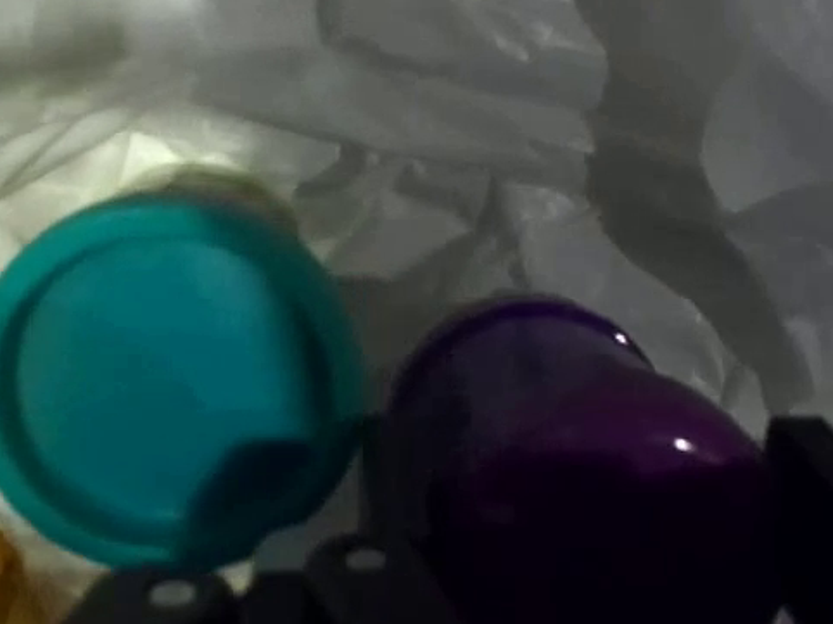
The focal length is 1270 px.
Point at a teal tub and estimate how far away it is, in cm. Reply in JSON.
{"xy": [165, 382], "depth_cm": 16.0}
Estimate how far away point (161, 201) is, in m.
0.15
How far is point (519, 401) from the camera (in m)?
0.16
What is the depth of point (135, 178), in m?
0.20
